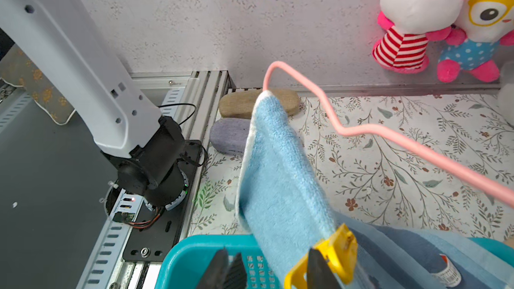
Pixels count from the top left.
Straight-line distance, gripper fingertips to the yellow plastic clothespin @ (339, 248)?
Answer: About 30 millimetres
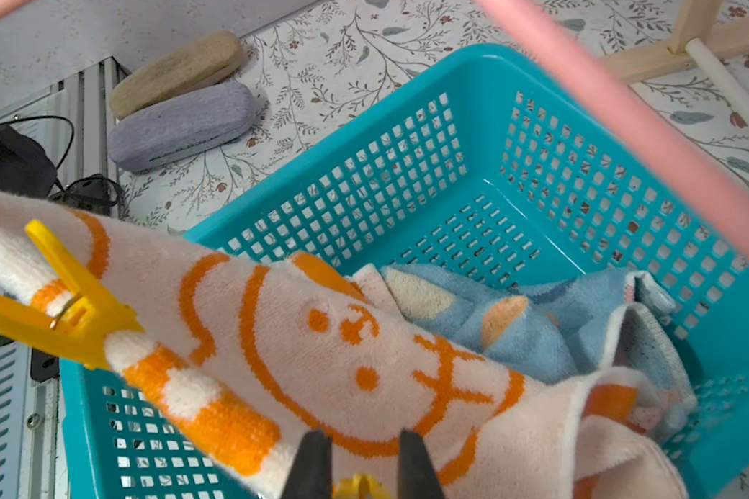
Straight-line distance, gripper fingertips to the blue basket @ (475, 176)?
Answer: About 335 millimetres
